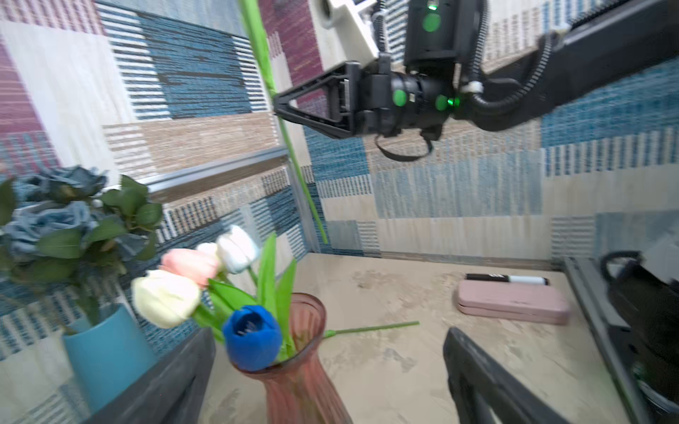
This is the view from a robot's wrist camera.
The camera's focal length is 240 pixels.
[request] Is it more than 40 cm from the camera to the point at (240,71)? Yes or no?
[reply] Yes
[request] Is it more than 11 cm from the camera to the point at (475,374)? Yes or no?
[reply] No
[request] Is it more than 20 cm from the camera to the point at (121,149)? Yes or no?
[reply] Yes
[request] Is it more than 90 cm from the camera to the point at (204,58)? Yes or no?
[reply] No
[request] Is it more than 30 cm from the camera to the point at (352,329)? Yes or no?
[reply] Yes
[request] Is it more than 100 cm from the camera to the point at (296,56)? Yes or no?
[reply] No
